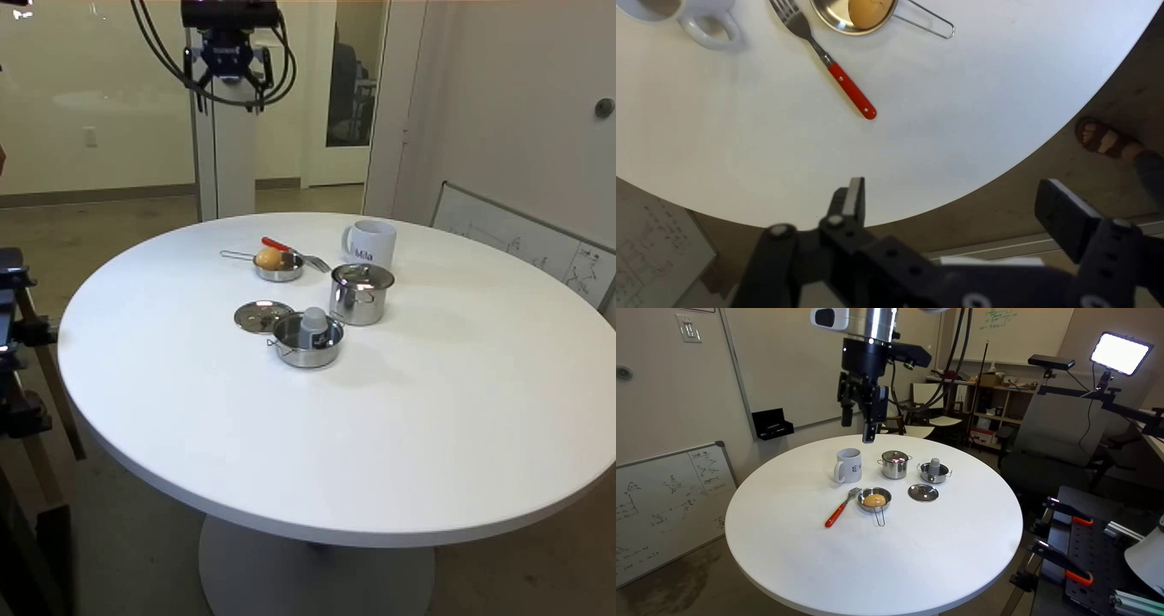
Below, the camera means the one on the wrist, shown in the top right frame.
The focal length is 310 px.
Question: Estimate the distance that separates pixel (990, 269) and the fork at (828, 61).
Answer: 0.35m

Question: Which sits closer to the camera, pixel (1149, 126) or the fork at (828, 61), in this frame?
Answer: the fork at (828, 61)

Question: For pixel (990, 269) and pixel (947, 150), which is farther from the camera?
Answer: pixel (947, 150)

